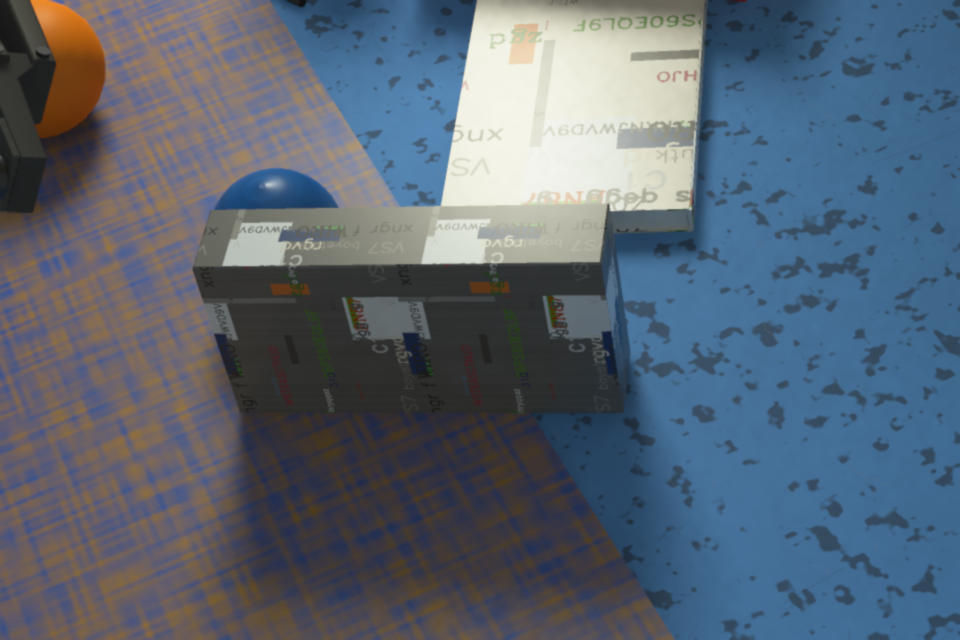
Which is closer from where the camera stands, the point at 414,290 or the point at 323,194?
the point at 414,290

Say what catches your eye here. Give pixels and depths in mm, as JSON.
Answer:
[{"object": "box", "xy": [418, 308], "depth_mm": 977}]

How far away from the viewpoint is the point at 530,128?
3.734ft

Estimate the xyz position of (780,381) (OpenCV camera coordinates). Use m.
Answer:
(0.138, 0.028, 1.012)

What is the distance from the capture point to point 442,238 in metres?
0.967

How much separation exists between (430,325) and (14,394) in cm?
22.7

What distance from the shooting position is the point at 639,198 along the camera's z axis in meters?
1.089

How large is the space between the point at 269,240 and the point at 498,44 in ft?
0.848

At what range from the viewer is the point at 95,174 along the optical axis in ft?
3.888

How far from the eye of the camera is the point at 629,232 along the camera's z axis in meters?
1.095

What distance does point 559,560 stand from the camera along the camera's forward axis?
0.957m

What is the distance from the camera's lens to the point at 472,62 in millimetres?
1183

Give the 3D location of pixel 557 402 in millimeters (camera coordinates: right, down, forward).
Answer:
(35, 38, 1010)

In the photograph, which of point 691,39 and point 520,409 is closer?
point 520,409

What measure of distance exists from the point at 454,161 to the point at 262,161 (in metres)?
0.111

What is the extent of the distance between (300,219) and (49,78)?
12.08 inches

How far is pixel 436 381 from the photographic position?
101.1cm

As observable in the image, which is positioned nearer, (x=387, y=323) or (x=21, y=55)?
(x=21, y=55)
